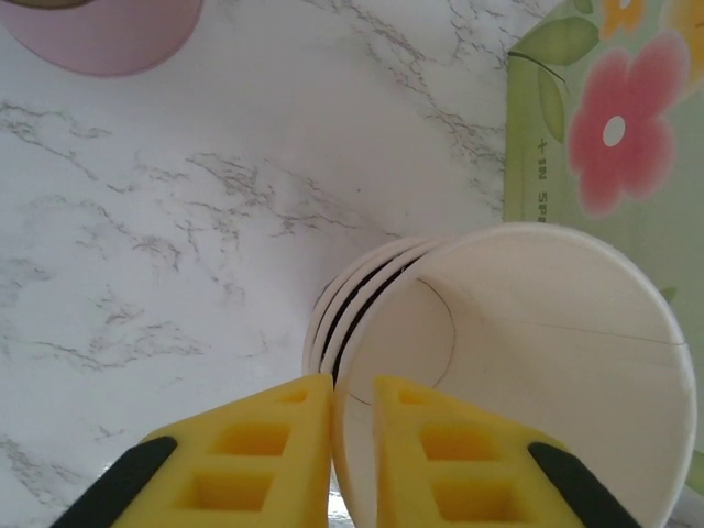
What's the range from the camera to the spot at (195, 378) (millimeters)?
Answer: 235
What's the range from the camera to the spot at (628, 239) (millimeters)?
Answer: 165
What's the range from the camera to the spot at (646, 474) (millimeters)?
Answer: 105
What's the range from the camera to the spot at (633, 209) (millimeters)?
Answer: 164
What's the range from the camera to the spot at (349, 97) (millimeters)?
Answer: 249
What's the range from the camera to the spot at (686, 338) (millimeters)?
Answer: 141
